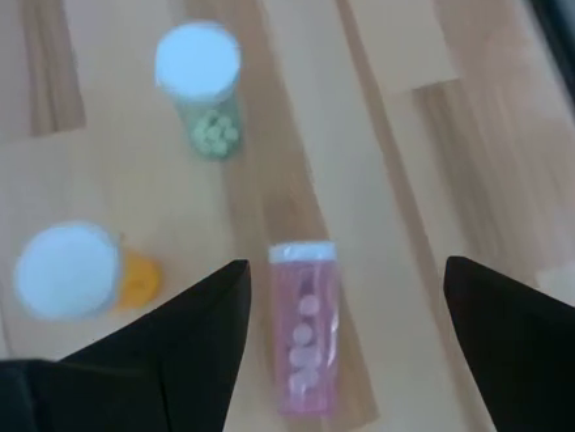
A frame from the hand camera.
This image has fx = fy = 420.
Under the rule 'ignore the pink bottle at pixel [305, 266] unless it is the nearer of it and the white cap at pixel [69, 269] to the lens', is the pink bottle at pixel [305, 266] ignored? -> yes
After a 180-degree roll of the camera about its lens axis, is the white cap at pixel [69, 269] pictured to the left or right of the pink bottle at pixel [305, 266]? -> right
After trading the spots of the white cap at pixel [69, 269] and the pink bottle at pixel [305, 266], which way would the pink bottle at pixel [305, 266] have moved in the picture, right or left? -> left
